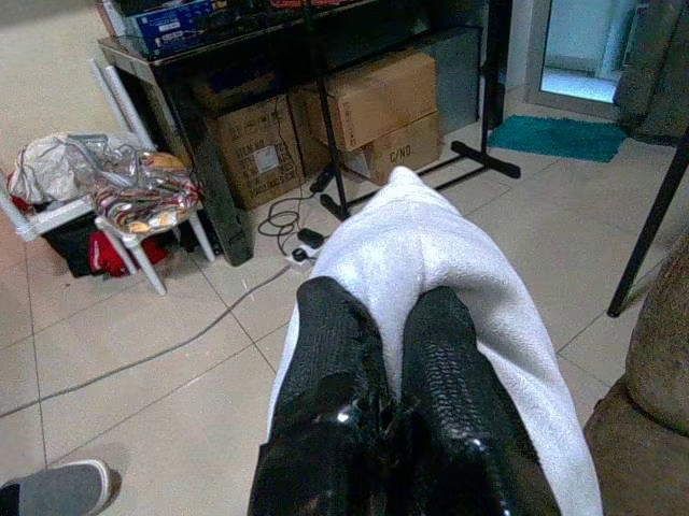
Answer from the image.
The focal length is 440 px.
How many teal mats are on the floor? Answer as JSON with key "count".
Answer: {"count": 1}
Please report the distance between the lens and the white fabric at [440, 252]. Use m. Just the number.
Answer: 0.09
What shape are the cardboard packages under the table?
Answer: They are box-shaped, with flat rectangular sides.
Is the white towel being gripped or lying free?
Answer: Being gripped
